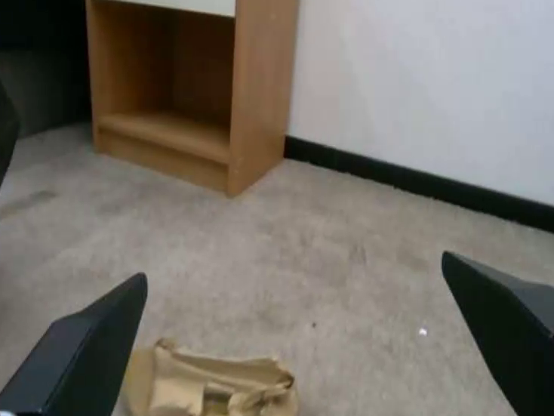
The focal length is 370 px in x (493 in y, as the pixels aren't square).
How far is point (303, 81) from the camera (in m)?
1.016
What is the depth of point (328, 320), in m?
0.524
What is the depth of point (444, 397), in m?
0.432
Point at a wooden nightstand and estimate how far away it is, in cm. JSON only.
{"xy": [192, 78], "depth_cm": 112.4}
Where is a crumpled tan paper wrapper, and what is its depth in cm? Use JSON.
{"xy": [216, 408], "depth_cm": 35.6}
